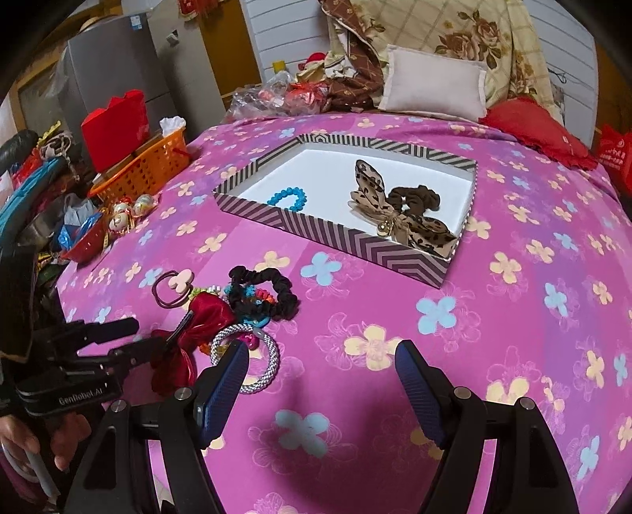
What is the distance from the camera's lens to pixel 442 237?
0.637 feet

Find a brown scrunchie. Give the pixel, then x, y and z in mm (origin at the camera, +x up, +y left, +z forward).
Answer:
(417, 198), at (90, -108, 239)

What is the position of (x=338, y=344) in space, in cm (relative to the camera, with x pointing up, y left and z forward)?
(-4.9, -1.6, 18.3)

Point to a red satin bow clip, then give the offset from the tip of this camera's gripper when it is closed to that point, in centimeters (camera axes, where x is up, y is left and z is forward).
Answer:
(189,333), offset (-0.9, 11.4, 6.0)

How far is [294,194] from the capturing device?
326 millimetres

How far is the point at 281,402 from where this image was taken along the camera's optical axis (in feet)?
0.528

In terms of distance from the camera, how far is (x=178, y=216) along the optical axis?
379 millimetres

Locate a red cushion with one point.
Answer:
[533, 130]

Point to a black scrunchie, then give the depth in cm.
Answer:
[264, 292], 21.9 cm

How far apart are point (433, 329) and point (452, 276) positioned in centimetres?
6.0

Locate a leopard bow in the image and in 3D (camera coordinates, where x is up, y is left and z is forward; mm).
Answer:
(375, 204), at (83, -62, 250)

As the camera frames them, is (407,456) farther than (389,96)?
No

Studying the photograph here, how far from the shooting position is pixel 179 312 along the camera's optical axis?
0.762ft

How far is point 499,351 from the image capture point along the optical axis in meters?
0.148

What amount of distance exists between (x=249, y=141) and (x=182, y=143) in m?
0.194

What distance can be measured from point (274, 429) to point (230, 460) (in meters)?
0.044

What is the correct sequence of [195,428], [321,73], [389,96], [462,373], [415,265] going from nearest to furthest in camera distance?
[195,428] < [462,373] < [415,265] < [389,96] < [321,73]

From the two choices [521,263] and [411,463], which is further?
[521,263]

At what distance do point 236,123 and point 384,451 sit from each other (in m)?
1.015

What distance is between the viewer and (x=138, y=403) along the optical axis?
0.168 meters

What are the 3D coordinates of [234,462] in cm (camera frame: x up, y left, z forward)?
(-13.1, 6.1, 13.3)

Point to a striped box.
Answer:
[336,237]

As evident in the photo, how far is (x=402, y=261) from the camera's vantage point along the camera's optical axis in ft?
0.653
